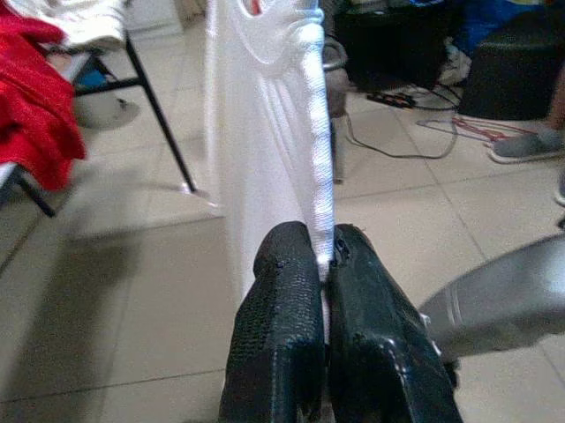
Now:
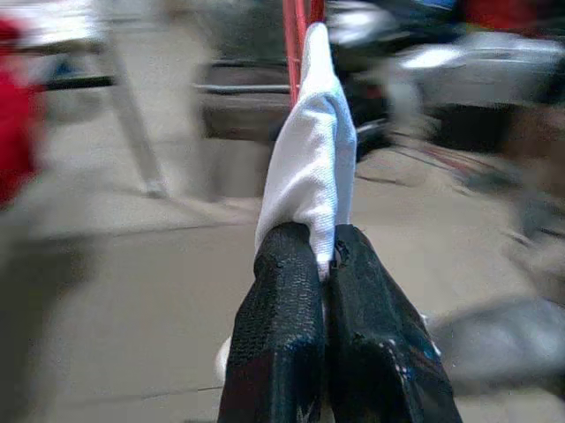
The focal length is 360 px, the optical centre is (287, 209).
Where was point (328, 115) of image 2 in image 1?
moved
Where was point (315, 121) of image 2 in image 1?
moved
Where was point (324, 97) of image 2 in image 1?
moved
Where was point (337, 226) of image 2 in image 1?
on the gripper
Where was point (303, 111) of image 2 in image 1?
moved
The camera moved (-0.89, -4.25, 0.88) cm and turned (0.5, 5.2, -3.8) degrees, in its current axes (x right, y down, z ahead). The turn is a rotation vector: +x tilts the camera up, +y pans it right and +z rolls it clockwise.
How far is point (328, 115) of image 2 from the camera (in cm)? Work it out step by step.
Same point in image 1: it moved, so can't triangulate
Depth: about 8.3 cm
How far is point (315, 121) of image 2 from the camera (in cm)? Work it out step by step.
Same point in image 1: it moved, so can't triangulate
Depth: about 8.2 cm
